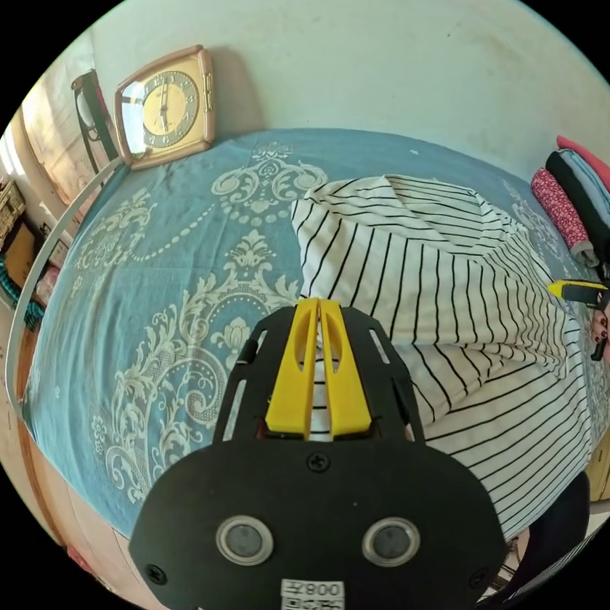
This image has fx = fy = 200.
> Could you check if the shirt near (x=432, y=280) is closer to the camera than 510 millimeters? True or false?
true
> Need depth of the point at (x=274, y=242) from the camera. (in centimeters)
33.7
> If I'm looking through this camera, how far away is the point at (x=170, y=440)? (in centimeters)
20.1
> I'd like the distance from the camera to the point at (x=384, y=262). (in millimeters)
297
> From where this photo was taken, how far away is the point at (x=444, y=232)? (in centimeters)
34.0
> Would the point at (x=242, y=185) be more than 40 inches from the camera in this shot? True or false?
false
